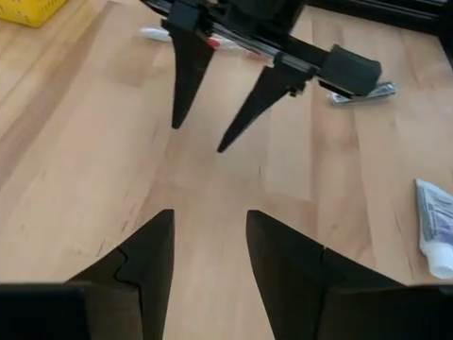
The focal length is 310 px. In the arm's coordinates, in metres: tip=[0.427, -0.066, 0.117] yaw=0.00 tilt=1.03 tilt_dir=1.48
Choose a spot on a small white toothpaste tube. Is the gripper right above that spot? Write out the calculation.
Small white toothpaste tube: pixel (437, 202)
Where the gripper would land: (175, 312)
Gap right in the picture ≈ 0.226 m
Gap up in the picture ≈ 0.090 m
Picture right, in the arm's axes = (cos(yaw), sin(yaw)) = (cos(0.00), sin(0.00)) = (1.000, 0.000)
Picture up, in the arm's axes = (-sin(yaw), cos(yaw)) = (0.000, 1.000)
Move = gap right · picture right + gap up · picture up = 0.226 · (1.000, 0.000) + 0.090 · (0.000, 1.000) = (0.226, 0.090) m
Goal = tip + move = (0.427, -0.066) + (0.226, 0.090) = (0.653, 0.024) m
Length of the move = √(0.226² + 0.090²) = 0.243 m
Lined up (within 0.02 m)? 0.243 ≥ 0.02, so no
